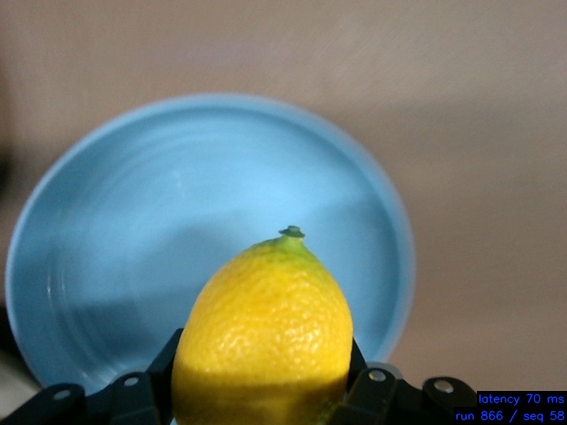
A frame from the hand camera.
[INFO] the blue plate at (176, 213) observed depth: 18.1 centimeters.
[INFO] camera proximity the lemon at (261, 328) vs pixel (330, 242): The lemon at (261, 328).
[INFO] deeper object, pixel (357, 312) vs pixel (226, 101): Pixel (357, 312).
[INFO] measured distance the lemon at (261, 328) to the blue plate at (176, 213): 10.2 centimeters.
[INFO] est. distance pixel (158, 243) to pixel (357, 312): 12.6 centimeters.
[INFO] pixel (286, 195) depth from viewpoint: 18.8 centimeters.
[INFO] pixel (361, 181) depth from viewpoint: 19.1 centimeters.
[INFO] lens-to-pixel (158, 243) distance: 18.2 centimeters.
